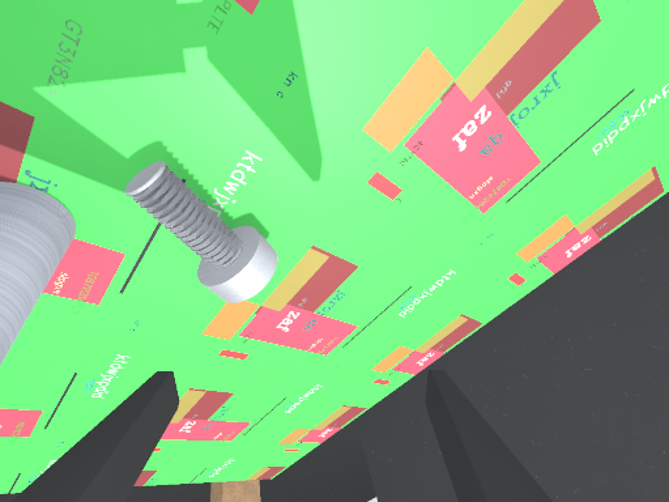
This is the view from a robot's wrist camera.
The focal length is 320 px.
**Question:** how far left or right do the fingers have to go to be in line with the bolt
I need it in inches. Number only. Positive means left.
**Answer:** 1.9

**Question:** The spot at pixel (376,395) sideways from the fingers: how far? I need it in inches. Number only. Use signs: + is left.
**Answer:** -2.3

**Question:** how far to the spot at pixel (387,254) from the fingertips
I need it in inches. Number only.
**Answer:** 5.4

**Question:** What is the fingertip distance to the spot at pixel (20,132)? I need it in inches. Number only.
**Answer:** 5.7

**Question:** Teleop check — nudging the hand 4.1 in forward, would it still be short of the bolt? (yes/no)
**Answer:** no

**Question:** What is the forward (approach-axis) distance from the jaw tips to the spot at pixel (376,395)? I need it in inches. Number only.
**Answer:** 8.6

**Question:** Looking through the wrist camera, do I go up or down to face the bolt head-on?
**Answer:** up

